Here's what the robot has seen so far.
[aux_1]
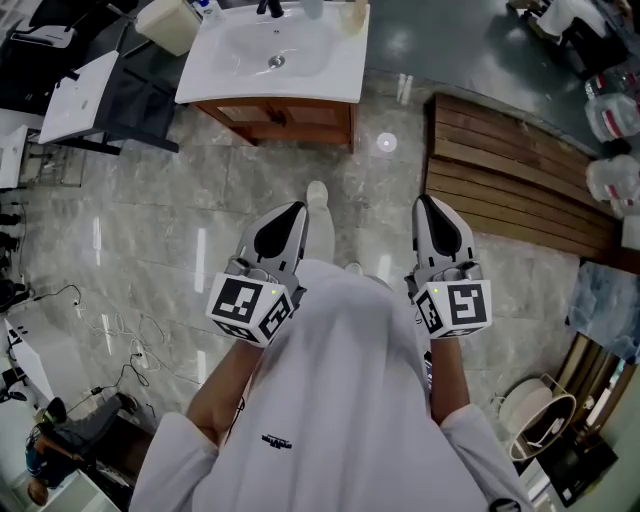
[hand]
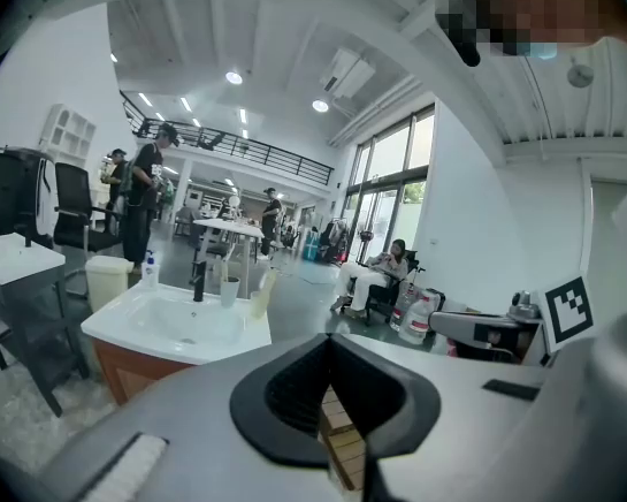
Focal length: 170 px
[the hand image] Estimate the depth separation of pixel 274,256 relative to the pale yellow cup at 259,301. The gap is 12.4 feet.
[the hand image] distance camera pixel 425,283 It's about 7.7 feet away.
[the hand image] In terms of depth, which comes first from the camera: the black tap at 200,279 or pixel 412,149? The black tap at 200,279.
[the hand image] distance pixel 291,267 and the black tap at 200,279 My estimate is 10.2 feet.
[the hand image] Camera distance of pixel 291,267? Roughly 12.3 feet.
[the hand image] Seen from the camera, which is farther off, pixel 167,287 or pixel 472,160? The farther one is pixel 472,160.
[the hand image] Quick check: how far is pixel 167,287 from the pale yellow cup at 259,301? About 1.4 feet apart.
